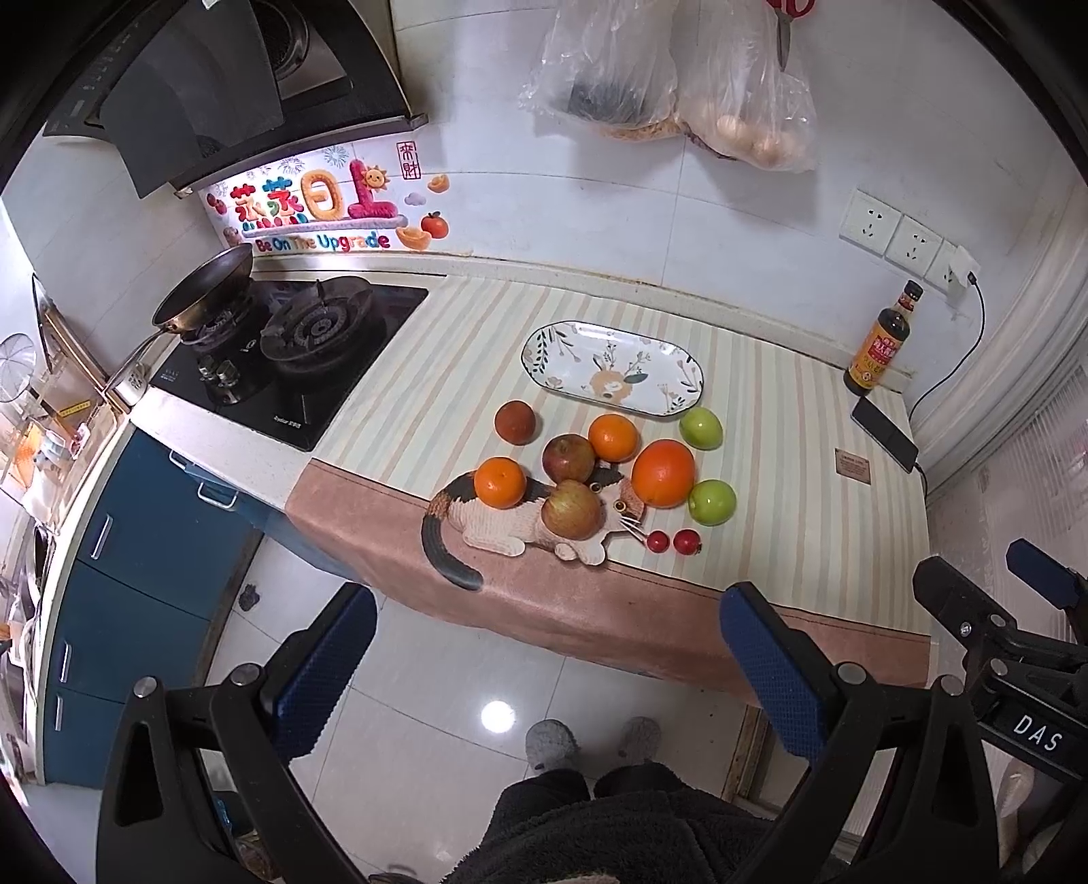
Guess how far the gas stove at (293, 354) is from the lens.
I'd estimate 65.5 cm.
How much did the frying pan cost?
Can't tell from the photo
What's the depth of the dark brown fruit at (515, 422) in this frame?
54.1 cm from the camera.
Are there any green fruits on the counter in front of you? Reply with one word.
Yes
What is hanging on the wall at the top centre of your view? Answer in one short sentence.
Clear plastic bags with things inside are hanging there.
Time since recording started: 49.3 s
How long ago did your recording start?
49.3 seconds
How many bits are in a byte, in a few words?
Eight bits
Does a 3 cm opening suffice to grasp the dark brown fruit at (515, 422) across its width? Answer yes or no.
no
